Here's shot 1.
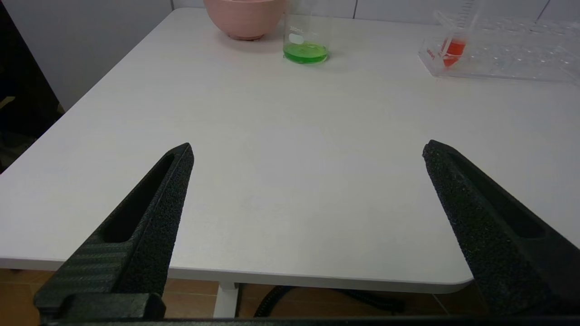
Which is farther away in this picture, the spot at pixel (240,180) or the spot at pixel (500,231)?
spot at pixel (240,180)
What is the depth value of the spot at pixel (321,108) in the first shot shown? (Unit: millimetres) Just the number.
377
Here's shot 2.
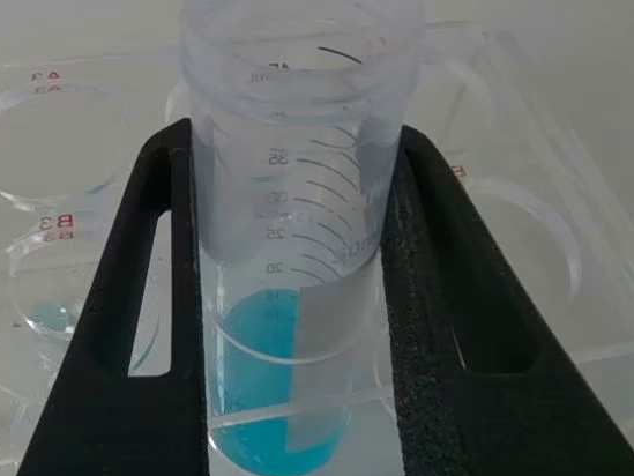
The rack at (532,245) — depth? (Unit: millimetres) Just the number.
234
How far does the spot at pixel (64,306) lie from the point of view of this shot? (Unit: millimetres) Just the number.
196
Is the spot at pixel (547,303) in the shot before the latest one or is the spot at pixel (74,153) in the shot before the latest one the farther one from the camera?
spot at pixel (74,153) in the shot before the latest one
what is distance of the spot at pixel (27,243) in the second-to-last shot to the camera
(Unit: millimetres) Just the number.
218
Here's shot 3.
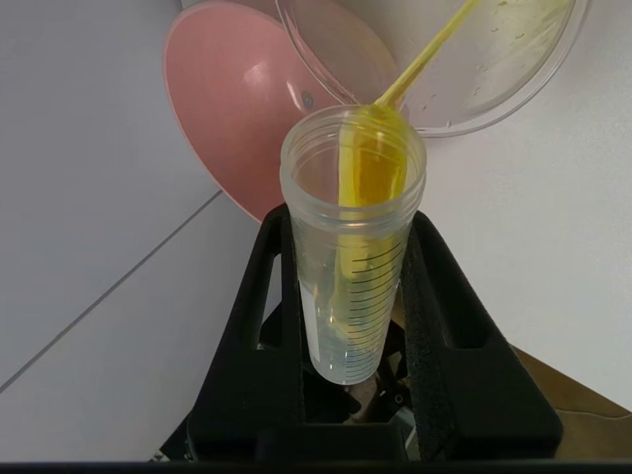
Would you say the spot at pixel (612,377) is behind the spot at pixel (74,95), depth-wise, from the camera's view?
yes
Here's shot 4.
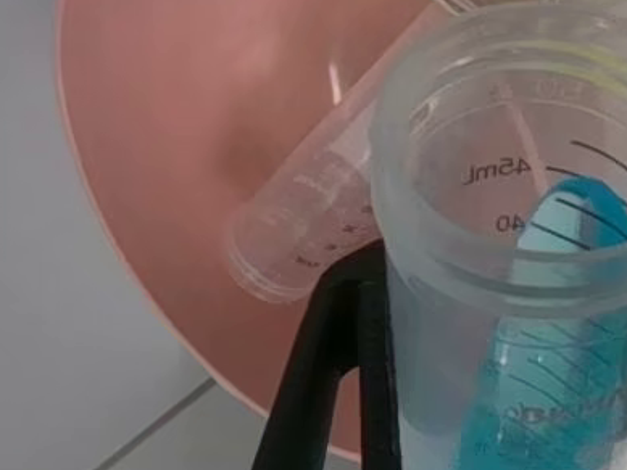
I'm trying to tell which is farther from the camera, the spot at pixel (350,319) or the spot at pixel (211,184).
spot at pixel (211,184)
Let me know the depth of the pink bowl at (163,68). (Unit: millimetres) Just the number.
294
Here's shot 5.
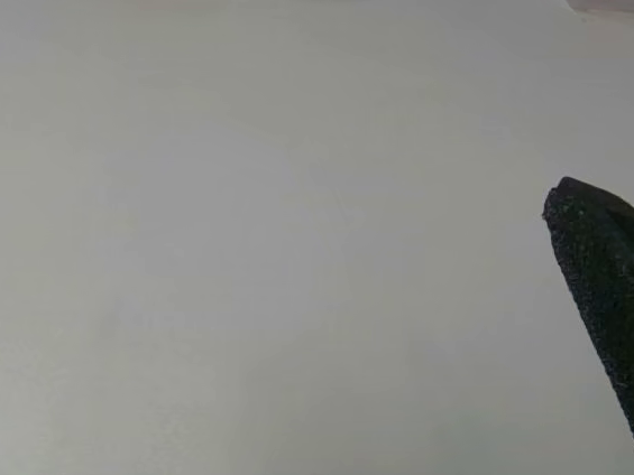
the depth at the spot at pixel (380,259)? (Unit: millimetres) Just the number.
298
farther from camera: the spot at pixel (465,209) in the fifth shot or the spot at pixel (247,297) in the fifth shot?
spot at pixel (465,209) in the fifth shot
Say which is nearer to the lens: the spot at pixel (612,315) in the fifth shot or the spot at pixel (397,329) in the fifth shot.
spot at pixel (612,315) in the fifth shot
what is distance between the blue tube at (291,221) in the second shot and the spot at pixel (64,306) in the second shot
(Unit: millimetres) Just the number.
109
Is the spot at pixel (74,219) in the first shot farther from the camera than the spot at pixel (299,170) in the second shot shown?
yes
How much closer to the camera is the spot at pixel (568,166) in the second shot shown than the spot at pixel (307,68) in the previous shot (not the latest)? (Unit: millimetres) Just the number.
50
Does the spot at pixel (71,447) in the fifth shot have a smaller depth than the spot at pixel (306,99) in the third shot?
yes
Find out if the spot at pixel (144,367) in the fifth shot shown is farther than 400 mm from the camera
no
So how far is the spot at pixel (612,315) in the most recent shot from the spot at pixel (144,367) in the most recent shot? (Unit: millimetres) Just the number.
169
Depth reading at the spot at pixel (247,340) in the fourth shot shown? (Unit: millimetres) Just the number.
300
